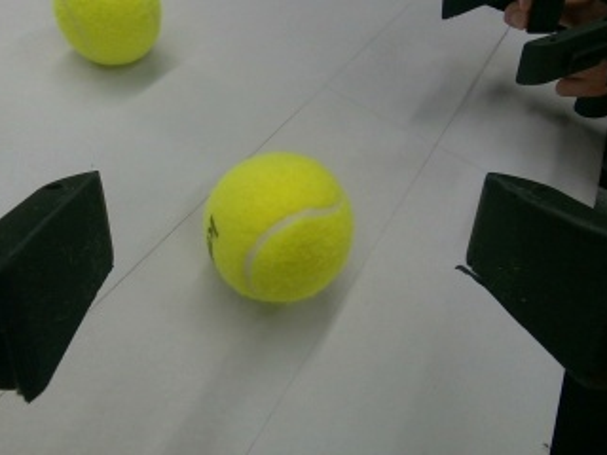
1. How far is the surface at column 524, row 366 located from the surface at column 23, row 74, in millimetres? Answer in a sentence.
The surface at column 23, row 74 lies at a distance from the surface at column 524, row 366 of about 341 millimetres.
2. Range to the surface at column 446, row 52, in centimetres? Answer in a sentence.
Looking through the camera, the surface at column 446, row 52 is about 38.1 centimetres away.
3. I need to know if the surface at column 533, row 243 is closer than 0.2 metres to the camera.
yes
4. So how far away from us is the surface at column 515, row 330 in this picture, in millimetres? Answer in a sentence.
From the lens, the surface at column 515, row 330 is about 224 millimetres away.
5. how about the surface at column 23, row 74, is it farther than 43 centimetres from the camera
no
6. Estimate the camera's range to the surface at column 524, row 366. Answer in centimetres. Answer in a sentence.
Along the camera's viewing axis, the surface at column 524, row 366 is 21.3 centimetres out.
